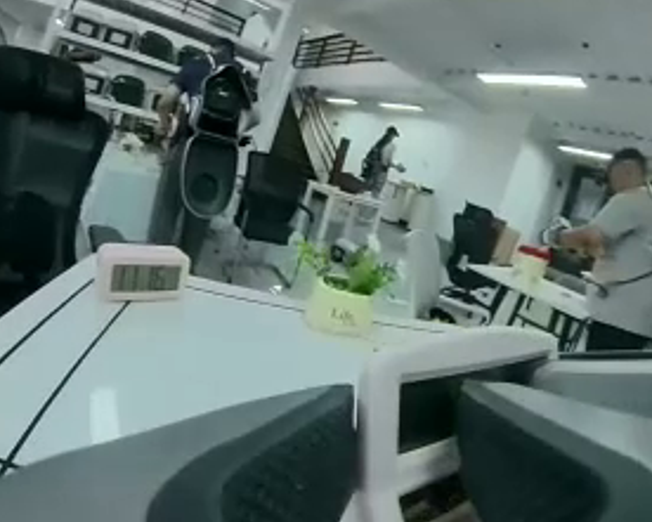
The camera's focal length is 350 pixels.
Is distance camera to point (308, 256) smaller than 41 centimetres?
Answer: No
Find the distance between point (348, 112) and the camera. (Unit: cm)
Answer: 547.6 centimetres
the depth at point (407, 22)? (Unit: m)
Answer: 3.414 metres
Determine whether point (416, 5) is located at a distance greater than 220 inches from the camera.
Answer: No
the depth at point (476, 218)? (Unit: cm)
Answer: 313.5 centimetres
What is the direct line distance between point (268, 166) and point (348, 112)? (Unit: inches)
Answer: 126.7 inches
